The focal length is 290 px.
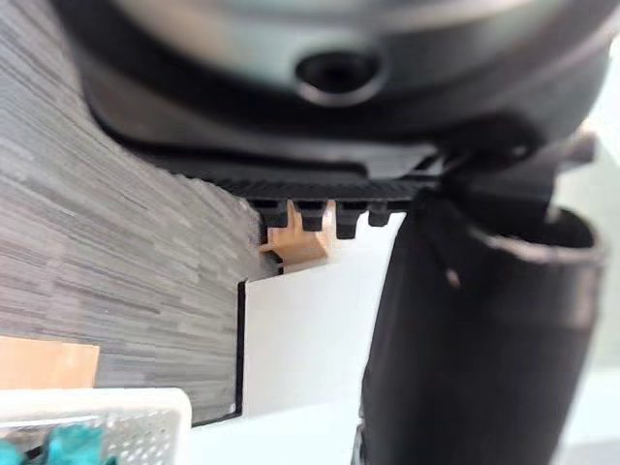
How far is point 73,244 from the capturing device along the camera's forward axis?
849mm

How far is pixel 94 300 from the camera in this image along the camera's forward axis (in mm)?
877

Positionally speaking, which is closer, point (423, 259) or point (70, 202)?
point (423, 259)

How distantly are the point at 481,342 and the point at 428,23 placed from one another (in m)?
0.050

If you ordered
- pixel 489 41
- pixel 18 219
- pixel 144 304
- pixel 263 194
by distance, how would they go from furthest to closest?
pixel 144 304
pixel 18 219
pixel 263 194
pixel 489 41

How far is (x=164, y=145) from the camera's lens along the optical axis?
0.054 meters

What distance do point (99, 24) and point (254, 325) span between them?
5.453 ft

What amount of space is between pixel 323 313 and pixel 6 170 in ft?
4.192

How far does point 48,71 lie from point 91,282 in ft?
2.250

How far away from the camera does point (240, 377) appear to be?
1.558m

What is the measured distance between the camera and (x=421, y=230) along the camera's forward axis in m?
0.056

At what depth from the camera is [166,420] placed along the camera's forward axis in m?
0.306

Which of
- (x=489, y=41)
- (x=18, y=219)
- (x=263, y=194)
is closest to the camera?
(x=489, y=41)

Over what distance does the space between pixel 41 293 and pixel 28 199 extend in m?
0.252

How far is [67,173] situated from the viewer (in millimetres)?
880

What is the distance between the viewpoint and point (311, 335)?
4.973 ft

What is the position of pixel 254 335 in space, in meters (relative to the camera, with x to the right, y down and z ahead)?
(-0.377, 0.478, 1.580)

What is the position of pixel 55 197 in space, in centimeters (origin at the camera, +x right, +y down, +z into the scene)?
(-77.4, -14.9, 82.8)

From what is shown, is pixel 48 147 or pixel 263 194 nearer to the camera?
pixel 263 194

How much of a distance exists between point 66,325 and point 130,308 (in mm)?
227

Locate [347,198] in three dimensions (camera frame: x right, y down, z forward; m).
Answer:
(0.006, -0.013, 0.072)

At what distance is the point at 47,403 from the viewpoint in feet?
0.721

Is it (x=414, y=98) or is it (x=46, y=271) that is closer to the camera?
(x=414, y=98)
